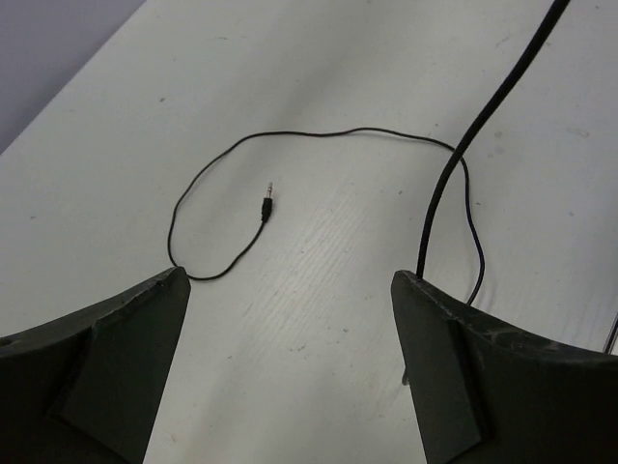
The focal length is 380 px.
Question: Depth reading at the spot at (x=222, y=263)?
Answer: I'd say 323 mm.

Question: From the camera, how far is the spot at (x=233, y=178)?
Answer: About 364 mm.

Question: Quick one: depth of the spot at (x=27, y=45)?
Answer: 521 mm, roughly.

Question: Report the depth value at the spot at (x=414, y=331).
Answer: That's 120 mm.

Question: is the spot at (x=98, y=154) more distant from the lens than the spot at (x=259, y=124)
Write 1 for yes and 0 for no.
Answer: 1

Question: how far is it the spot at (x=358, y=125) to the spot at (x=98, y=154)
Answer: approx 320 mm

